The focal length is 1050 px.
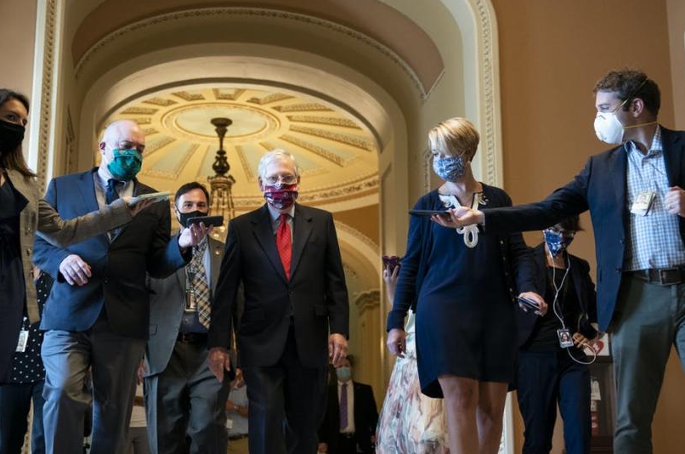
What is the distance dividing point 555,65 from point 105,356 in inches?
151

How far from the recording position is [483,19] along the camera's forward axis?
649 centimetres

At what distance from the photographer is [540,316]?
4.54 metres

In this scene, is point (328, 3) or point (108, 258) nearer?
point (108, 258)

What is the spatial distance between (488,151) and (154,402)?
111 inches

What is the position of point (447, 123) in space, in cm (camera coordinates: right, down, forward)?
(35, -35, 351)

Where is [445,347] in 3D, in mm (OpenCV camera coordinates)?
(329, 383, 3331)

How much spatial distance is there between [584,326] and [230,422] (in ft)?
11.2

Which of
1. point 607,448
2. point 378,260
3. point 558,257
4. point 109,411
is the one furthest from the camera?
point 378,260

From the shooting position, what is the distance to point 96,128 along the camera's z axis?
901 cm

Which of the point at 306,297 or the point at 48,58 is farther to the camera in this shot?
the point at 48,58

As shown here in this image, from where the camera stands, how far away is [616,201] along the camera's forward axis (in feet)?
10.5

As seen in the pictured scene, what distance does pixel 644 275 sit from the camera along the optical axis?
3115 mm

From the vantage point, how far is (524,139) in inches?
247

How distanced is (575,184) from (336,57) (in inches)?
218

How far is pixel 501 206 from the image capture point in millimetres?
3607

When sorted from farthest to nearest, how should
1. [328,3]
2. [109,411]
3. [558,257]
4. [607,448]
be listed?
[328,3] > [607,448] > [558,257] > [109,411]

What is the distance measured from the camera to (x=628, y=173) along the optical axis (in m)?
3.27

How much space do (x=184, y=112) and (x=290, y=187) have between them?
912 cm

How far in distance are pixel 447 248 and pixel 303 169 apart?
443 inches

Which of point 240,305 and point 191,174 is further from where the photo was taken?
point 191,174

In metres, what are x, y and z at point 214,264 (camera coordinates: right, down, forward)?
(-0.58, 0.17, 4.78)

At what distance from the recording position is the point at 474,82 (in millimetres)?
6417
